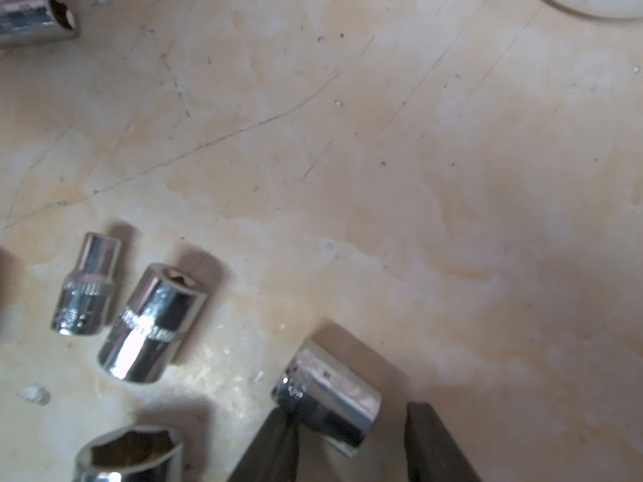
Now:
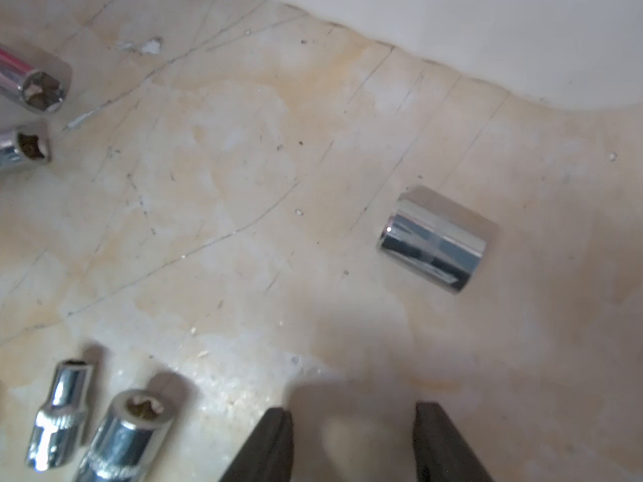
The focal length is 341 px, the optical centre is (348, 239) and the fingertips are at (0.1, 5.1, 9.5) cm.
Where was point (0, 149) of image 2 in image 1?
[30, 9]
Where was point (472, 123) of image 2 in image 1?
[509, 28]
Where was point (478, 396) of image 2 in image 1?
[506, 284]
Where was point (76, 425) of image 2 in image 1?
[104, 297]
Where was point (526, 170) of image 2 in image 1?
[558, 76]
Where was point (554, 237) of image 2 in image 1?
[581, 140]
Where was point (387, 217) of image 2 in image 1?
[424, 112]
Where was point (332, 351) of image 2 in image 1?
[368, 238]
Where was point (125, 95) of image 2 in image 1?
out of view
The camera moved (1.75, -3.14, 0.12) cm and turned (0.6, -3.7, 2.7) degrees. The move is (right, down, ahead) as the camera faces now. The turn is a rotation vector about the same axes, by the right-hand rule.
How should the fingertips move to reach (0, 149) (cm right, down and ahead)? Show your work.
Match in image 1: (30, 9)
Lens distortion: small
Corrected for the turn = (30, 9) rotated by (-0.6, 3.7, -2.7) degrees = (61, 40)
Parallax in y = 40 - 149 = -109 px
Pixels from centre = 40 - 239 = -199 px
Depth = (focal length * move down - pixels from centre * move ahead) / parallax = (341 * (-3.14) - (-199) * 0.12) / (-109) = (-1070.74 - (-23.88)) / (-109) = -1046.86 / (-109) = 9.6 cm
Right of the camera: about -9.9 cm
Down from the camera: about -2.4 cm
From the fingertips = (right, down, depth) - fingertips = (-9.9, -2.4, 9.6) - (0.1, 5.1, 9.5) = (-10.0, -7.5, 0.1) cm
Between the fingers? no
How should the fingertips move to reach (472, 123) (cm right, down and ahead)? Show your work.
Match in image 1: (509, 28)
Lens distortion: small
Corrected for the turn = (509, 28) rotated by (-0.6, 3.7, -2.7) degrees = (525, 18)
Parallax in y = 18 - 123 = -105 px
Pixels from centre = 18 - 239 = -221 px
Depth = (focal length * move down - pixels from centre * move ahead) / parallax = (341 * (-3.14) - (-221) * 0.12) / (-105) = (-1070.74 - (-26.52)) / (-105) = -1044.22 / (-105) = 9.9 cm
Right of the camera: about 3.6 cm
Down from the camera: about -3.1 cm
From the fingertips = (right, down, depth) - fingertips = (3.6, -3.1, 9.9) - (0.1, 5.1, 9.5) = (3.5, -8.2, 0.4) cm
Between the fingers? no
